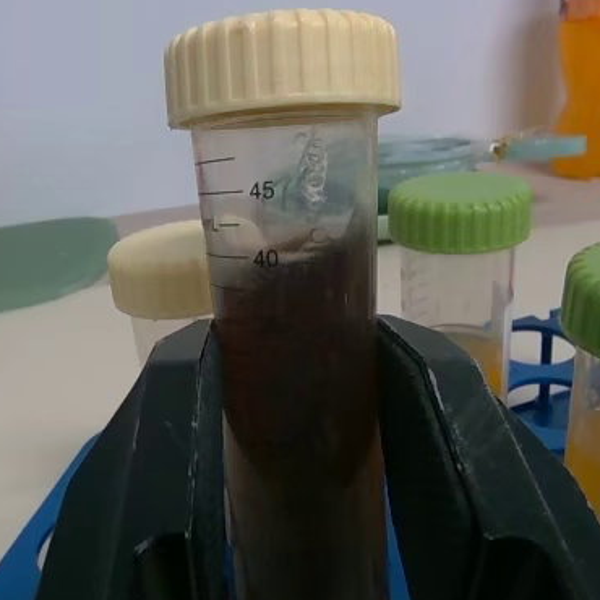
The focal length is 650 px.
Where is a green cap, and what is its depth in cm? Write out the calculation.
Position in the image: (443, 211)
Edges: (390, 213), (531, 213)
Size in the image = 531 − 390 = 141 px
Actual size ≈ 3.4 cm
Distance from the camera = focal length × actual size ÷ size in the image = 650 × 3.4 ÷ 141 = 15.7 cm
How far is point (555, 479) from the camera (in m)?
0.06
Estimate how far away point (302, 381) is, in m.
0.09
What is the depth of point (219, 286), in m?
0.09
